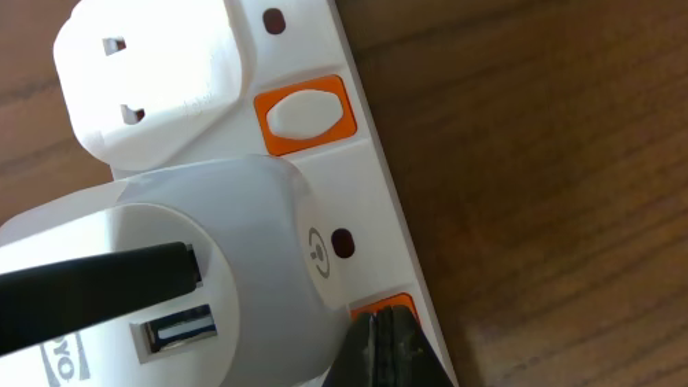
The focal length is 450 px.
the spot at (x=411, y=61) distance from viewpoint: 12.0 centimeters
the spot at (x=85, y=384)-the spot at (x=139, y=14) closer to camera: the spot at (x=85, y=384)
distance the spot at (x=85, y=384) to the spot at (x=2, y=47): 12.7 centimeters
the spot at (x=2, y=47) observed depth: 14.8 centimeters
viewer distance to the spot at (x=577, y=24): 11.1 centimeters
